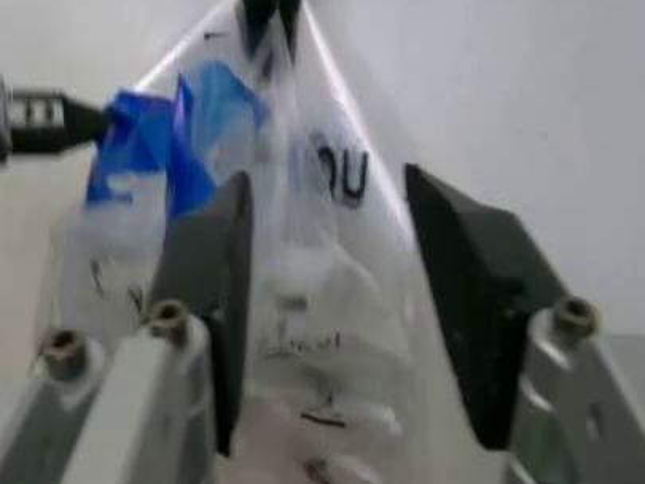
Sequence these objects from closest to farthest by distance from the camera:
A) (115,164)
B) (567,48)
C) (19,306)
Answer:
(115,164) → (567,48) → (19,306)

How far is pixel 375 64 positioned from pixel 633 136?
0.205 meters

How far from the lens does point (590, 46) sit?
0.411 metres

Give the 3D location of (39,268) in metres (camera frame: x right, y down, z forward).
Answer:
(-0.363, 0.026, 0.633)

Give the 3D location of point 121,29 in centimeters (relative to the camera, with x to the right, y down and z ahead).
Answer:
(-21.6, -17.1, 53.2)

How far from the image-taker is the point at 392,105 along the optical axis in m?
0.464

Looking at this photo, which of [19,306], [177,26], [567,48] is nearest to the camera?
[567,48]

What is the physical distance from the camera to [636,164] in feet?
1.374

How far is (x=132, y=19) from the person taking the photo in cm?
52.5

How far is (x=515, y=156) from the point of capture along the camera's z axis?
1.454 ft

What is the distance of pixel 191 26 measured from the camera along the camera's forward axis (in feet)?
1.659

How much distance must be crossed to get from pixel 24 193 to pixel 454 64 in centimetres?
52.1

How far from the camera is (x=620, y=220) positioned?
1.412 feet

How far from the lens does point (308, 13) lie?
17.45 inches

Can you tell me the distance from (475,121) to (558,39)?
0.077 metres

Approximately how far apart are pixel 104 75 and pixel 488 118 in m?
0.399

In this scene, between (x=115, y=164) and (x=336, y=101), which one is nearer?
(x=115, y=164)

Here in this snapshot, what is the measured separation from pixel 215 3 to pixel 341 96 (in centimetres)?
15.6

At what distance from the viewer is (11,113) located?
248mm

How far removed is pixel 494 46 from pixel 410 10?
0.073 metres

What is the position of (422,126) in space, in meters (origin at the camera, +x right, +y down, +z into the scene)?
(0.087, -0.076, 0.460)
